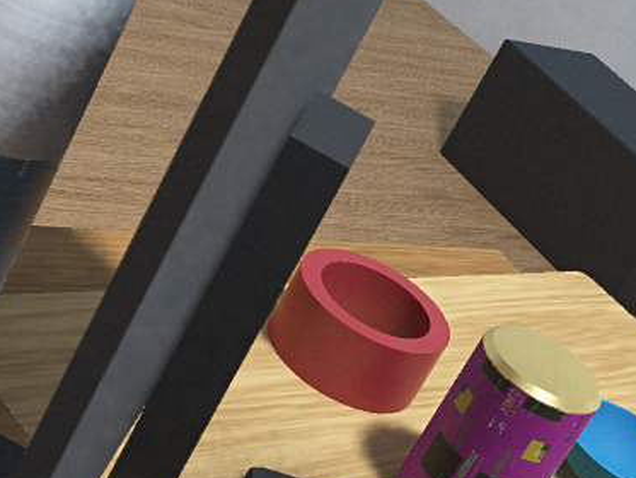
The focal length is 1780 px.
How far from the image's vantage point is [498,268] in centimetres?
135.4

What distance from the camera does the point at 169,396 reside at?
0.692 meters

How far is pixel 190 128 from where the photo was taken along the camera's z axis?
362mm

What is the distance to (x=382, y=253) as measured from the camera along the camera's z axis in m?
1.282

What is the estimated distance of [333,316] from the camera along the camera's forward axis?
1.060 metres

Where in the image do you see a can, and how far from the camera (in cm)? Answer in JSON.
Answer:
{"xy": [498, 437], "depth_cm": 97.4}

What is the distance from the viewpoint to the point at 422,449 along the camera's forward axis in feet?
3.318

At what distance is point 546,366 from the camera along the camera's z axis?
98.9 centimetres

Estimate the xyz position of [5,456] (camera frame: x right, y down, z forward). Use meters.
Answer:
(-0.152, 0.106, 0.864)

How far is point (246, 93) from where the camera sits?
0.357 m

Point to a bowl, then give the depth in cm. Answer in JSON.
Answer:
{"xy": [631, 460], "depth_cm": 117.4}

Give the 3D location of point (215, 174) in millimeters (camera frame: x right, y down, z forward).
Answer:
(-23, -14, 391)
